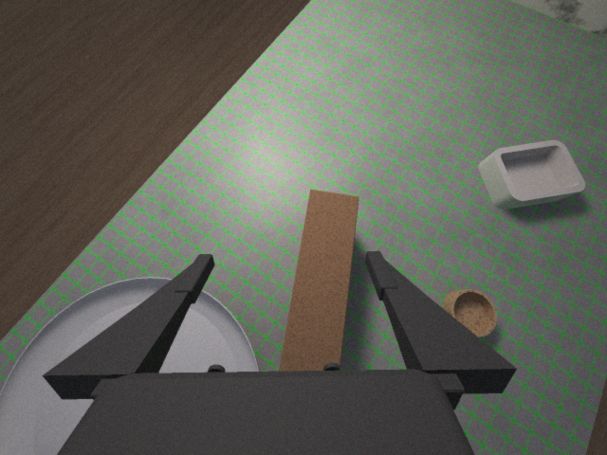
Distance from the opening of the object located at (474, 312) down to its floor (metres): 0.015
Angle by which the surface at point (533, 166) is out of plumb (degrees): 90
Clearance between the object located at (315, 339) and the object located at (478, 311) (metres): 0.117
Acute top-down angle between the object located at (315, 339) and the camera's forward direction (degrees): 9
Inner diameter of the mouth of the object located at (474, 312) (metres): 0.042
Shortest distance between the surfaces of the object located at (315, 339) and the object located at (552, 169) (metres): 0.187
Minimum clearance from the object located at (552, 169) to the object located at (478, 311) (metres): 0.117
